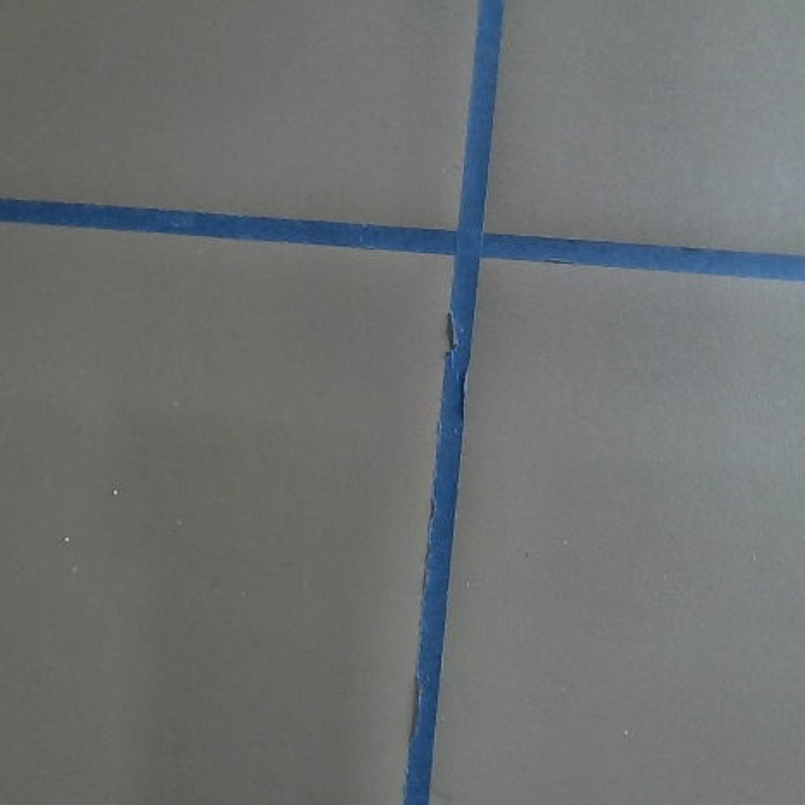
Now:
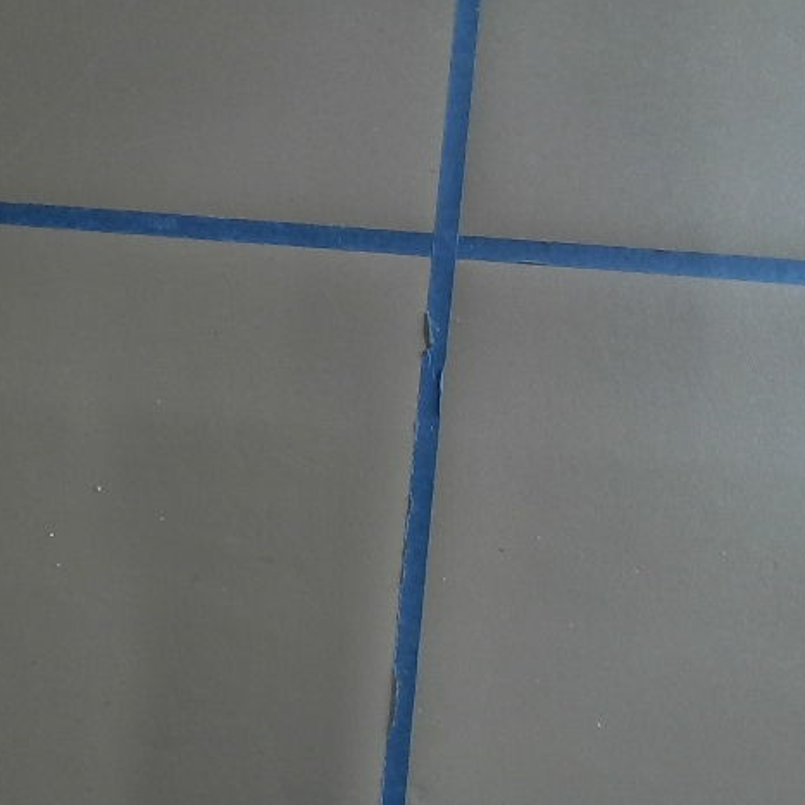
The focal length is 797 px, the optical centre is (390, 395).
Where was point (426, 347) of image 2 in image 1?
[450, 348]
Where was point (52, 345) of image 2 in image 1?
[67, 346]
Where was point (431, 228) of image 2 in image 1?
[455, 226]
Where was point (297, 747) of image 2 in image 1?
[318, 754]
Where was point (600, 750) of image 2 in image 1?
[627, 758]
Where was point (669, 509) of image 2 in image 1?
[698, 513]
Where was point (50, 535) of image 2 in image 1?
[67, 539]
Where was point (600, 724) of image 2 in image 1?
[627, 732]
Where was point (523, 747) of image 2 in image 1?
[548, 754]
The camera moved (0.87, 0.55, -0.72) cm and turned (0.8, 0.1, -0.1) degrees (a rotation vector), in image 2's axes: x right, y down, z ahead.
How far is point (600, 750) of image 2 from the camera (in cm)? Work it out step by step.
Same point in image 1: (627, 758)
Lens distortion: small
Without the rotation = (627, 758) rotated by (-0.8, -0.1, 0.1) degrees = (626, 772)
Shift in x = 626 - 600 = 26 px
Pixels from centre = 626 - 390 = 236 px
Depth = (focal length · move right - pixels from centre · move ahead) / shift = (797 · 0.87 - 236 · (-0.72)) / 26 = (693.39 - (-169.92)) / 26 = 863.31 / 26 = 33.2 cm
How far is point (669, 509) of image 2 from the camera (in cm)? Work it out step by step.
Same point in image 1: (698, 513)
Lens distortion: small
Without the rotation = (698, 513) rotated by (-0.8, -0.1, 0.1) degrees = (697, 525)
Shift in x = 697 - 669 = 28 px
Pixels from centre = 697 - 390 = 307 px
Depth = (focal length · move right - pixels from centre · move ahead) / shift = (797 · 0.87 - 307 · (-0.72)) / 28 = (693.39 - (-221.04)) / 28 = 914.43 / 28 = 32.7 cm
